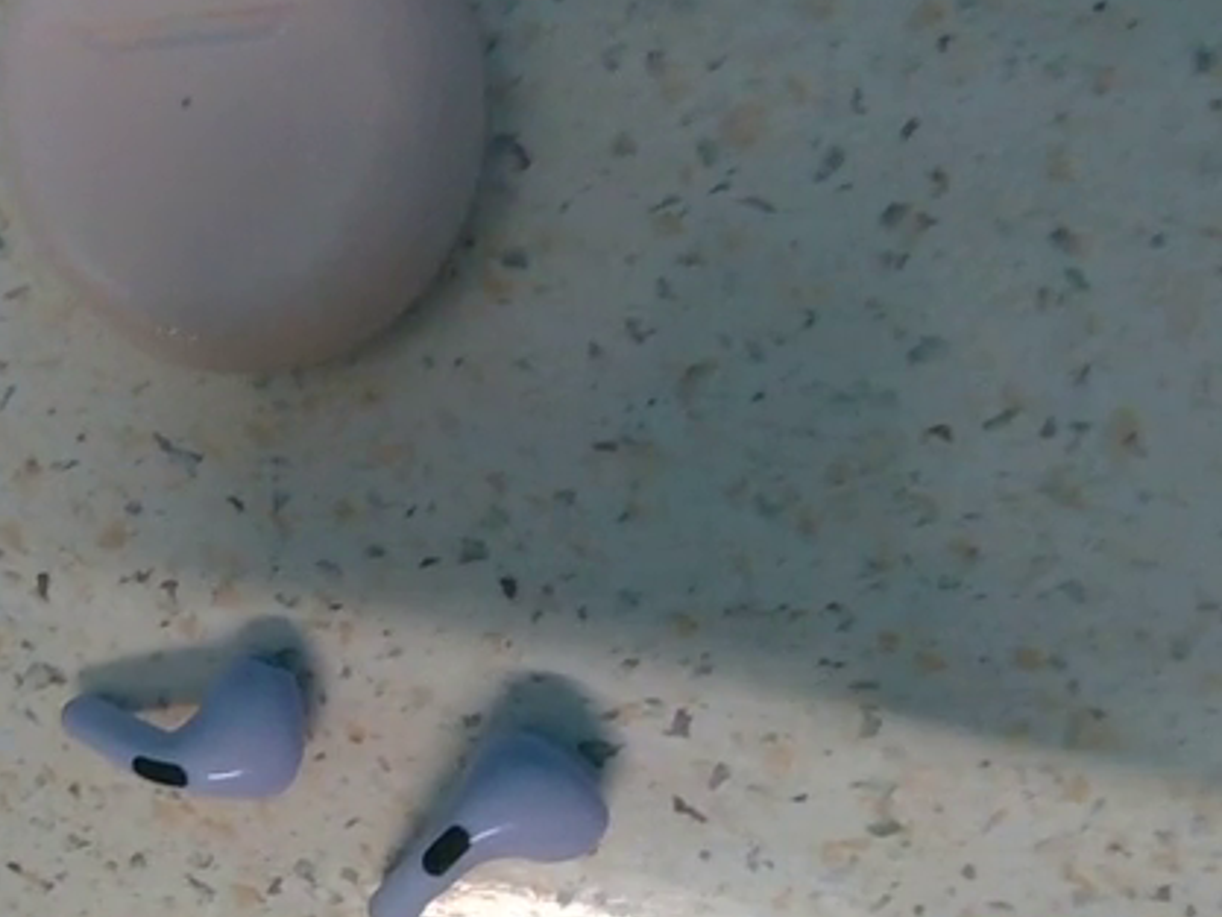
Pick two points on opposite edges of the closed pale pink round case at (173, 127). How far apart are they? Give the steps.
Actual span ≈ 4.8 cm
Endpoints: (1, 127), (487, 127)
Span in the image = 487 − 1 = 486 px
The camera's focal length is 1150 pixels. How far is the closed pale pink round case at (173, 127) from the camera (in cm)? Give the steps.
Distance from the camera = focal length × actual span / span in the image = 1150 × 4.8 / 486 = 11.4 cm
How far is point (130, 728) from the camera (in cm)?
13.4
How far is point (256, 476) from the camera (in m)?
0.134
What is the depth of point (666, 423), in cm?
12.0
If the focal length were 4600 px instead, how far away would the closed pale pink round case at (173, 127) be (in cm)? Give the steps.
Distance from the camera = focal length × actual span / span in the image = 4600 × 4.8 / 486 = 45.4 cm
